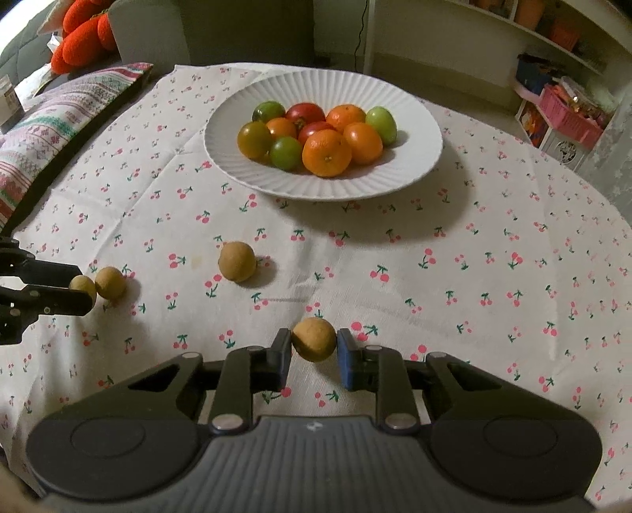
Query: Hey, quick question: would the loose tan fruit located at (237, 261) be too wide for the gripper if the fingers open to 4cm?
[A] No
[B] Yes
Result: A
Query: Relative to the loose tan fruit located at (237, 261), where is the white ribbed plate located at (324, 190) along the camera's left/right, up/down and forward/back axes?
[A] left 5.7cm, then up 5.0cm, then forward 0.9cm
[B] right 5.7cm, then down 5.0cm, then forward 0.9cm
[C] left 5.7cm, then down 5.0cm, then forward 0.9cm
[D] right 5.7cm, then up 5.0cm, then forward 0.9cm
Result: D
